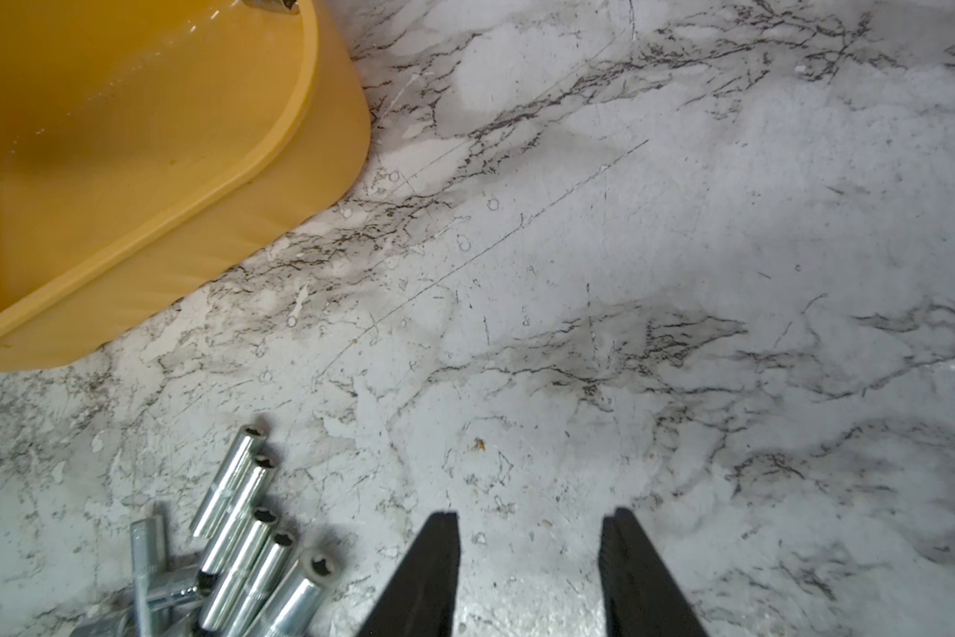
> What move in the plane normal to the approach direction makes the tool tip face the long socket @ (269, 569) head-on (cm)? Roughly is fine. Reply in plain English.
11 cm to the left and 10 cm down, roughly.
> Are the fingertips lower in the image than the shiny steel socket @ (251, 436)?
Yes.
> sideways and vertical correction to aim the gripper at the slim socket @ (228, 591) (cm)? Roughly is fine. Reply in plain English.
Move 13 cm to the left and 11 cm down to align with the slim socket @ (228, 591).
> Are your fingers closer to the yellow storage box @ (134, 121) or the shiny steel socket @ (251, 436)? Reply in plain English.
Should be the shiny steel socket.
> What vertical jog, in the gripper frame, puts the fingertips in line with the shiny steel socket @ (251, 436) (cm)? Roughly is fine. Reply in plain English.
The gripper's vertical error to the shiny steel socket @ (251, 436), expressed in its own frame, is 6 cm down.
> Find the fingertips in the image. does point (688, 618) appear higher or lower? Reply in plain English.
In the image, point (688, 618) appears lower than the fingertips.
